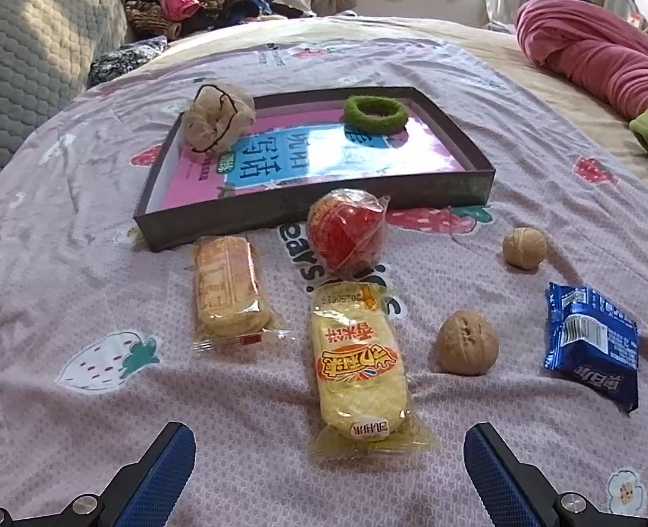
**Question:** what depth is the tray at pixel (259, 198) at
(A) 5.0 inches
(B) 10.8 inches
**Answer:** B

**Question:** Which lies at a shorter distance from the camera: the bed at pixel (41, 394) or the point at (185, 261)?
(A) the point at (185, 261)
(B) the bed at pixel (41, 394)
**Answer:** B

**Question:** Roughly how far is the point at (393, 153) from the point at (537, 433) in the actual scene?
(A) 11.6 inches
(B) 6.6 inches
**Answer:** A

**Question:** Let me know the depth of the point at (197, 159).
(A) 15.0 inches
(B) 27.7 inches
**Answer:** A

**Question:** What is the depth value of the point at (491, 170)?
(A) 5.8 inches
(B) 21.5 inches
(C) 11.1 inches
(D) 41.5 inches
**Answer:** C

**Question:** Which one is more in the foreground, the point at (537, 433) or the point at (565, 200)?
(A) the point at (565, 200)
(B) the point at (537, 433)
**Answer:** B

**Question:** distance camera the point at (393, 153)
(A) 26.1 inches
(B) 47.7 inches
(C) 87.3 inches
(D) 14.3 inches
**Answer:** D

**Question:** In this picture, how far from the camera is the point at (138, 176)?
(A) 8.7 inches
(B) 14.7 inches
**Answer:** B

